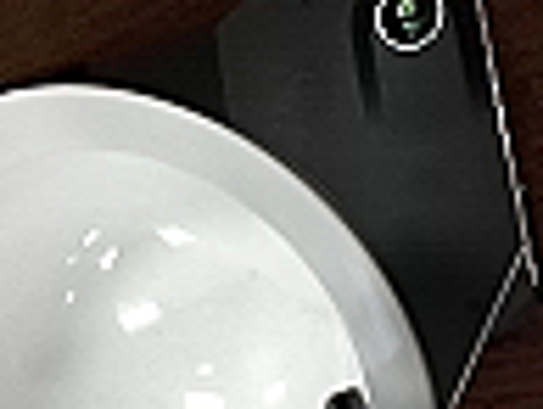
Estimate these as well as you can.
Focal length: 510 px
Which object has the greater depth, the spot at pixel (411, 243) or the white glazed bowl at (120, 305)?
The spot at pixel (411, 243).
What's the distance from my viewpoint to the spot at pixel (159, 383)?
Approx. 169 mm.
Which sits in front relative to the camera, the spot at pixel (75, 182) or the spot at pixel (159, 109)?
The spot at pixel (159, 109).
